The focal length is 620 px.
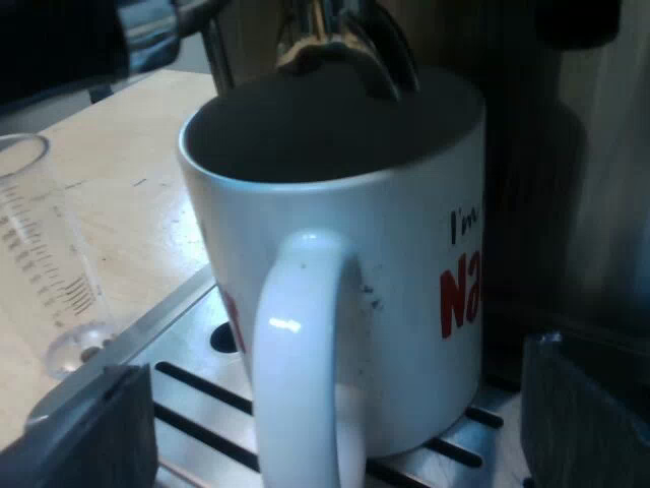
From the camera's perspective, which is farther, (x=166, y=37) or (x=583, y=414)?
(x=166, y=37)

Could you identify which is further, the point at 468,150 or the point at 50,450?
the point at 468,150

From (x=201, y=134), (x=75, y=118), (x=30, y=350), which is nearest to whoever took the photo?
(x=201, y=134)

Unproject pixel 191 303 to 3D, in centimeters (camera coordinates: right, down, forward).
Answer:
(-6.0, 2.0, 26.0)

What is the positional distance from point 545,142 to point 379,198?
0.074 meters

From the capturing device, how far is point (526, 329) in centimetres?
21.8

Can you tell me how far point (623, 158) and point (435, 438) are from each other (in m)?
0.099

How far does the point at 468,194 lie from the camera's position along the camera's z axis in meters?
0.152

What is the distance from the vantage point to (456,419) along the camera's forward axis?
19.2 centimetres

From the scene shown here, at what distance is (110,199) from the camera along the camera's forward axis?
45.9 centimetres

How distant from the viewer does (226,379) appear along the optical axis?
21.8 cm

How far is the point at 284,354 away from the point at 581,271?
0.423 feet

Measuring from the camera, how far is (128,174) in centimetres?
49.1

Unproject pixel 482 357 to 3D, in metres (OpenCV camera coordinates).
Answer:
(0.051, 0.035, 0.212)

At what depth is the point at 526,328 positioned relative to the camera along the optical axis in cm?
21.8

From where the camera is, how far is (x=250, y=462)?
19.0 centimetres

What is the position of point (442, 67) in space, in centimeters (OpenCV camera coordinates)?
(3.2, -5.5, 18.3)

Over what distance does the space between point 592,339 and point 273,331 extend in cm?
13.7

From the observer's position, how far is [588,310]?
214 millimetres

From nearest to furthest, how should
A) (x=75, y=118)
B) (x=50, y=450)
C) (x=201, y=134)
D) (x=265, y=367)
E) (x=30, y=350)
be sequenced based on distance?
(x=50, y=450) < (x=265, y=367) < (x=201, y=134) < (x=30, y=350) < (x=75, y=118)

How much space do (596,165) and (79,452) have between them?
0.160 m

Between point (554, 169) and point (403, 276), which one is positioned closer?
point (403, 276)

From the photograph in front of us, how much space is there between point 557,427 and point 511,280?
0.130m
